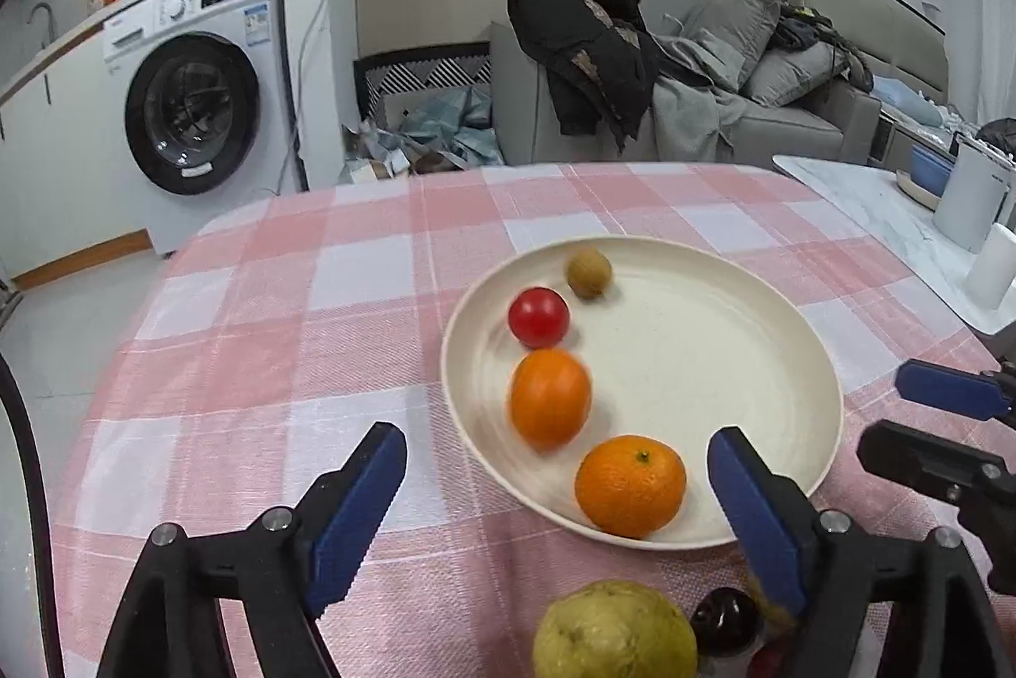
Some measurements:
Query: How much jaw opening does the cherry tomato near (538,314) require (centimetres)?
Result: 3.0cm
Query: Tell me which of the yellow-green fruit near (613,649) and the heaped dark jacket near (574,7) is more distant from the lens.
Result: the heaped dark jacket
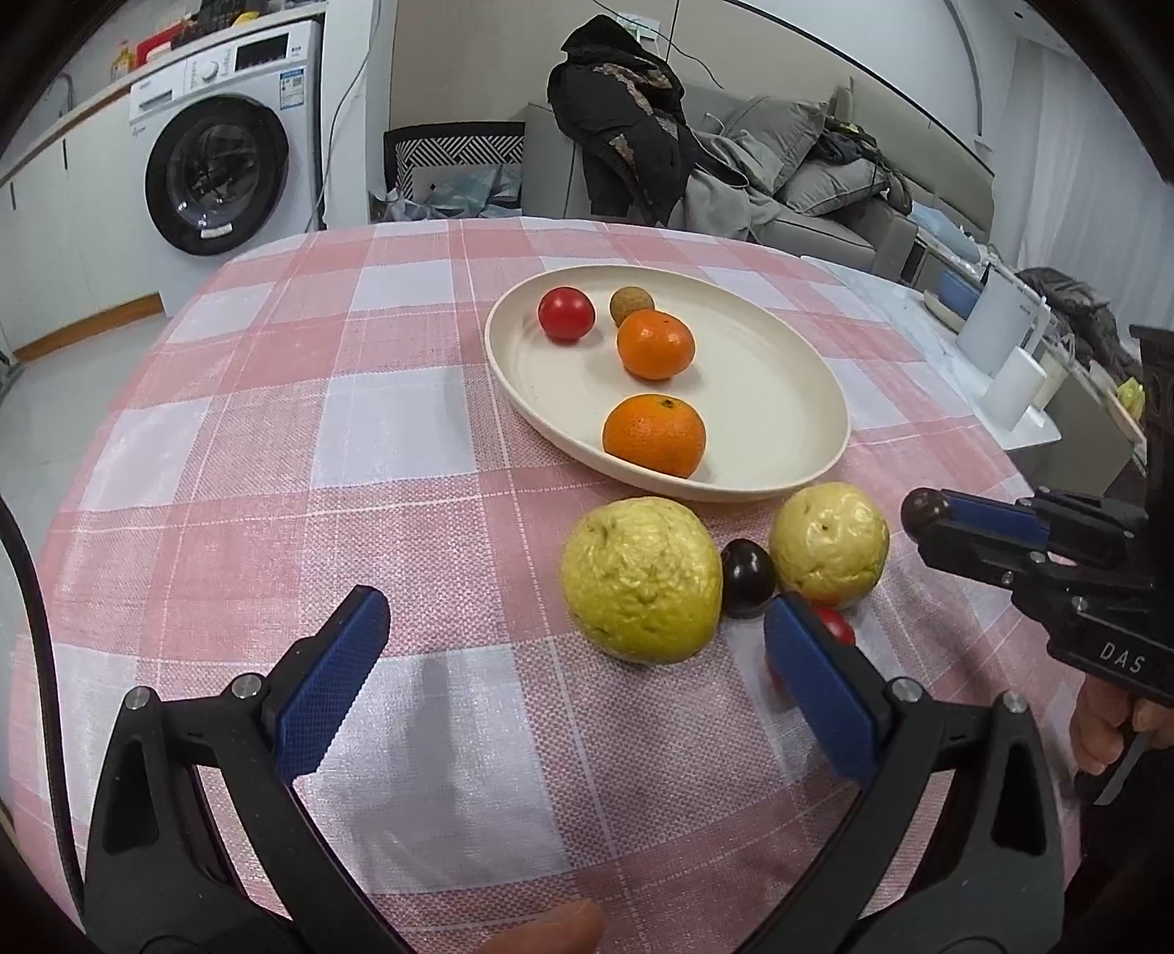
Query: Tell me which of the heaped dark jacket and the cream plate is more distant from the lens.
Result: the heaped dark jacket
